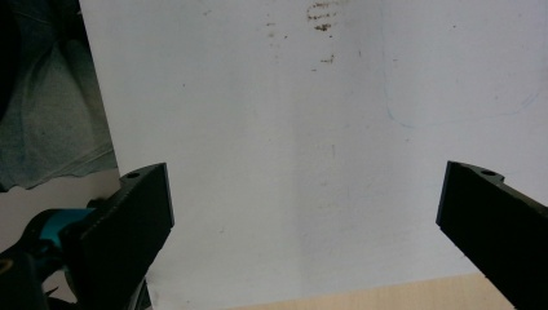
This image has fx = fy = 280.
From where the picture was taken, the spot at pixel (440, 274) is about 13.7 in away.
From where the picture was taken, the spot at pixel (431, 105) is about 12.1 in away.
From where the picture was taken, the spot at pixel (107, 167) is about 16.1 in away.
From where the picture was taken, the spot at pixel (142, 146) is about 11.9 in away.
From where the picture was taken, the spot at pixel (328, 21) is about 11.3 in away.
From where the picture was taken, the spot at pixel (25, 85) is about 13.7 in away.
